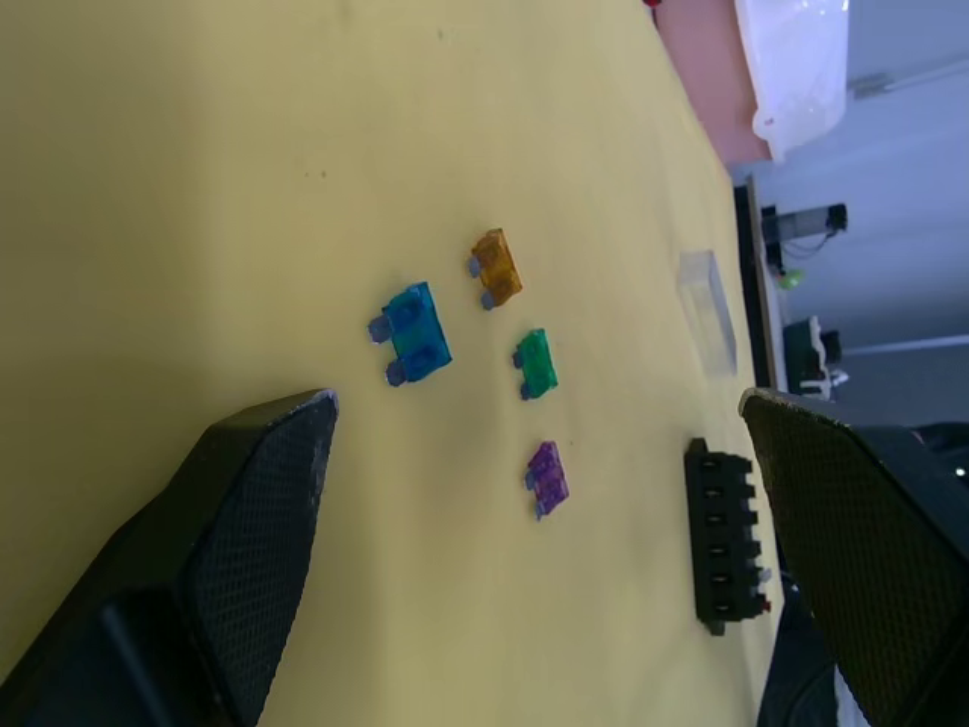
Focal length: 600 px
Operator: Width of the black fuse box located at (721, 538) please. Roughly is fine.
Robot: Best guess: 33 mm.
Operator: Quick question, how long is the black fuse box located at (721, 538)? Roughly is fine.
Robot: Maybe 88 mm.
